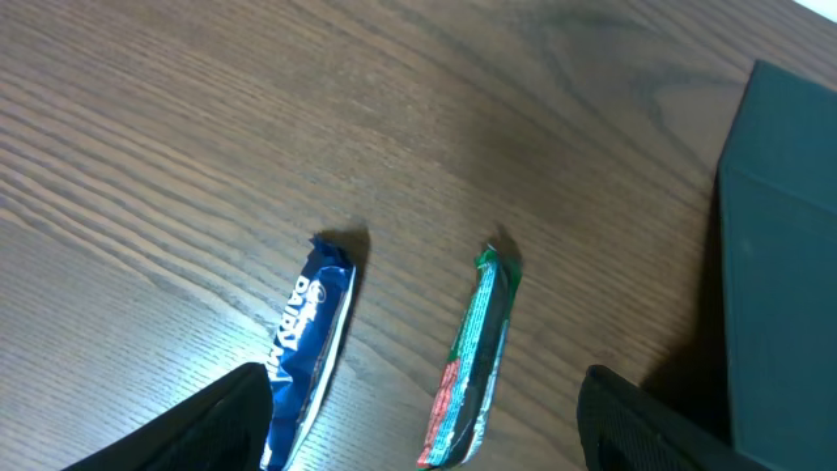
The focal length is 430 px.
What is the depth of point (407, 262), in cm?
26.9
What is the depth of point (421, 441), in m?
0.268
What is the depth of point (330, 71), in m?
0.268
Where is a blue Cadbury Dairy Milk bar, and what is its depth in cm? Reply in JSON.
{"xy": [309, 332], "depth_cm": 24.0}
